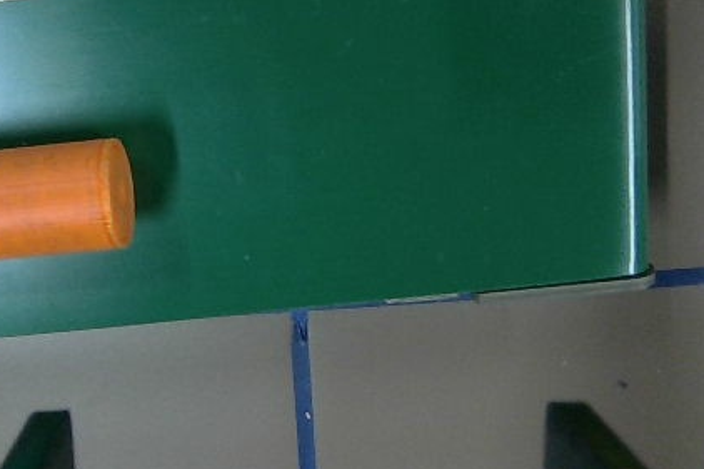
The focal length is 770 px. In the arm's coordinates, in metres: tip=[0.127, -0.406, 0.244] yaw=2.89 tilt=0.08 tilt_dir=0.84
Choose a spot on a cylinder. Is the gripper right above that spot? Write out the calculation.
Cylinder: at (40, 199)
Where the gripper would land: (290, 213)
Error right in the image ≈ -0.099 m
Error up in the image ≈ 0.015 m
Image right, in the arm's axes = (cos(yaw), sin(yaw)) = (cos(2.89), sin(2.89)) = (-0.969, 0.249)
Image up, in the arm's axes = (-sin(yaw), cos(yaw)) = (-0.249, -0.969)
Move = error right * image right + error up * image up = -0.099 * (-0.969, 0.249) + 0.015 * (-0.249, -0.969) = (0.092, -0.039) m
Target = tip + move = (0.127, -0.406) + (0.092, -0.039) = (0.219, -0.445) m
Distance to move = sqrt(0.092^2 + (-0.039)^2) = 0.100 m
Lined up (within 0.02 m)? 0.100 >= 0.02, so no
